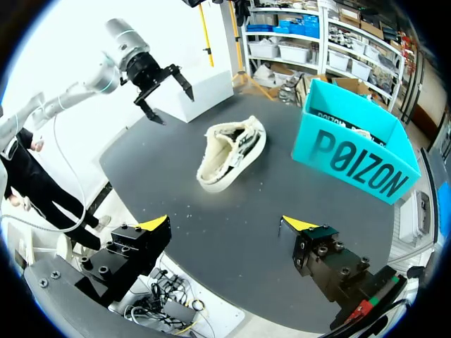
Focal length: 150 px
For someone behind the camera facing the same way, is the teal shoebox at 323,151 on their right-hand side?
yes

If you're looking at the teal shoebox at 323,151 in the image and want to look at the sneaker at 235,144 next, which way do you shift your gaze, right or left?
left

